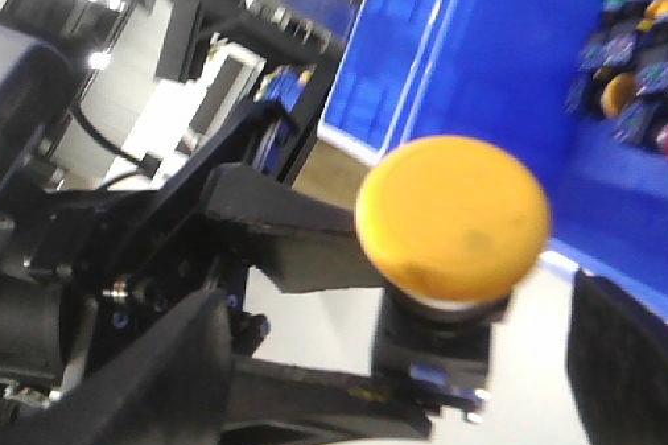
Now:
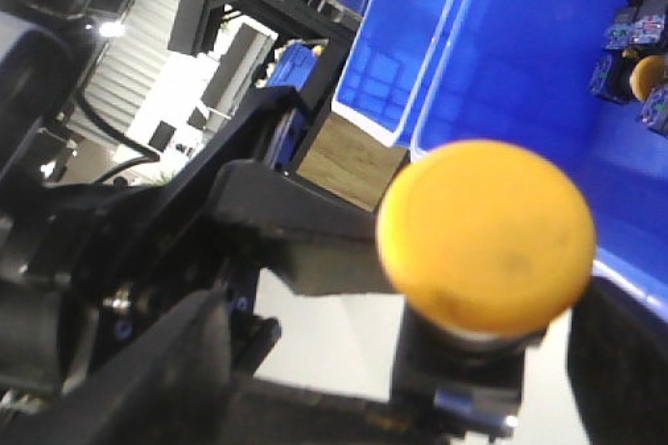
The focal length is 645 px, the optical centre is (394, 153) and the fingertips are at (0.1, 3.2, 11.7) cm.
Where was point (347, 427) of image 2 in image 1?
[331, 400]
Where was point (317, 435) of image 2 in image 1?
[305, 408]
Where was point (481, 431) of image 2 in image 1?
[454, 405]
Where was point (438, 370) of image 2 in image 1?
[413, 344]
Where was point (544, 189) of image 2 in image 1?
[505, 178]
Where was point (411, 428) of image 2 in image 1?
[389, 399]
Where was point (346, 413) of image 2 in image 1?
[330, 387]
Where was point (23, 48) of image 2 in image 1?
[28, 60]
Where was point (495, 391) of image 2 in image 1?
[465, 363]
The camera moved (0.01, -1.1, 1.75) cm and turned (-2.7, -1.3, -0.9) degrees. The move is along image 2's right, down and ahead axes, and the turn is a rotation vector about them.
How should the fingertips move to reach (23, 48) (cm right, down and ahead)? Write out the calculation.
In image 1: (28, 60)
Lens distortion: small
With the camera's turn undone = (28, 60) rotated by (2.7, 1.3, 0.9) degrees = (46, 24)
Shift in y = 24 − 48 = -24 px
Pixels from centre = 24 − 153 = -129 px
Depth = (focal length × move down − pixels from centre × move ahead) ÷ shift = (645 × (-1.1) − (-129) × 1.75) ÷ (-24) = (-709.5 − (-225.75)) ÷ (-24) = -483.75 ÷ (-24) = 20.2 cm
Right of the camera = (x − centre x) × depth ÷ focal length = (23 − 394) × 20.2 ÷ 645 = -11.6 cm
Down from the camera = (y − centre y) × depth ÷ focal length = (48 − 153) × 20.2 ÷ 645 = -3.3 cm
Offset = (right, down, depth) − fingertips = (-11.6, -3.3, 20.2) − (0.1, 3.2, 11.7) = (-11.7, -6.5, 8.5) cm
Would the fingertips close on that exact spot? no
